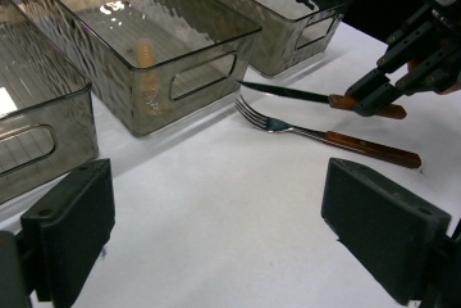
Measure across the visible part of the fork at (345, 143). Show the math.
Real size ~ 19.8 cm
Endpoints: (236, 107), (415, 167)
Size in pixels = sqrt((415 - 236)**2 + (167 - 107)**2) = 189 px
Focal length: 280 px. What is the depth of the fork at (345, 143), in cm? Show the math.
Depth = focal length * real size / size in pixels = 280 * 19.8 / 189 = 29.3 cm
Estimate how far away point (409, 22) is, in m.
0.260
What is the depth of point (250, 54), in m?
0.294
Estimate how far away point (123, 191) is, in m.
0.226
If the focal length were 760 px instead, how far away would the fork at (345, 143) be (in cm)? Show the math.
Depth = focal length * real size / size in pixels = 760 * 19.8 / 189 = 79.6 cm
